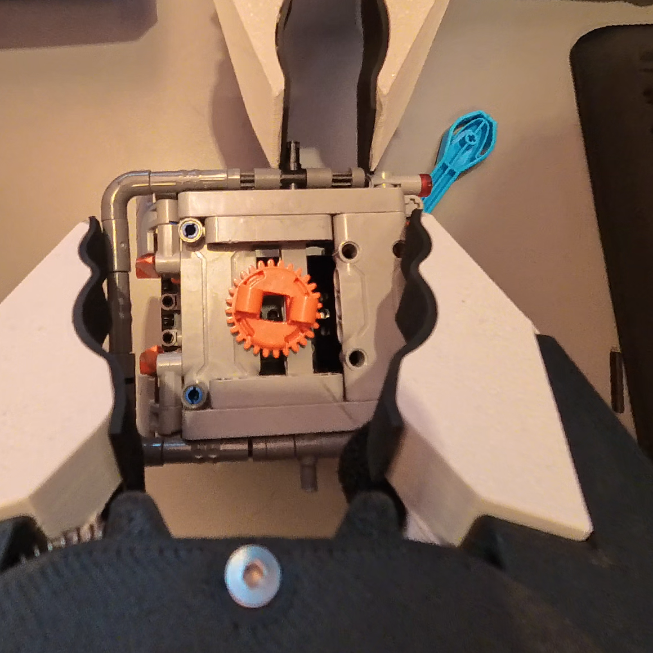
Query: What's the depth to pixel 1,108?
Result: 20 centimetres
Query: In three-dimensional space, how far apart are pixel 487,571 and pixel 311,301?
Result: 9 centimetres
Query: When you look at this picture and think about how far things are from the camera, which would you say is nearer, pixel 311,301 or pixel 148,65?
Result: pixel 311,301
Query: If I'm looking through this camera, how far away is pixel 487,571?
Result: 6 centimetres
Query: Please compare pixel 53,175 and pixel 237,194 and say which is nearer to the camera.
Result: pixel 237,194
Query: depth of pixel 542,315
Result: 27 centimetres
